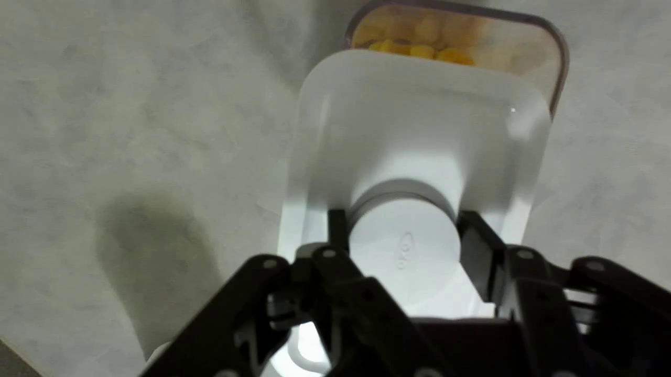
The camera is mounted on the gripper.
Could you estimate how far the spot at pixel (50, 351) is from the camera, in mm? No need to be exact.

434

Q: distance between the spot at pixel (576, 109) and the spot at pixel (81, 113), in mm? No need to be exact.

438

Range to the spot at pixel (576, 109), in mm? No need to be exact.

320

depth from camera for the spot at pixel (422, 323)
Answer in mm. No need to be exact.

95

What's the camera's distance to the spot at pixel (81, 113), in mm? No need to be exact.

357

